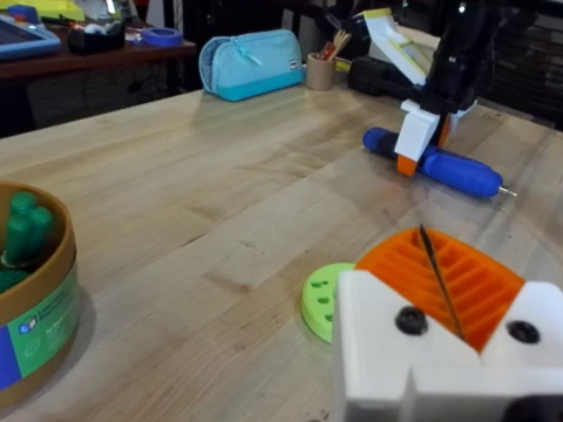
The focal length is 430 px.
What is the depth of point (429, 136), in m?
0.52
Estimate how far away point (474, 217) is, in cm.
51.5
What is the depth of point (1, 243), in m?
0.31
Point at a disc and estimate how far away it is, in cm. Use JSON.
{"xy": [324, 298], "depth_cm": 35.3}
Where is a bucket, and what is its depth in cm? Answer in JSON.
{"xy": [27, 328], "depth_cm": 24.7}
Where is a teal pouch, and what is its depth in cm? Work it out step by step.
Location: (258, 65)
Edges: (246, 33), (254, 95)
Size in pixels = sqrt((254 - 246)^2 + (95 - 33)^2) = 63 px
True size ≈ 10.0 cm
Depth = focal length * true size / size in pixels = 430 * 10.0 / 63 = 68.3 cm
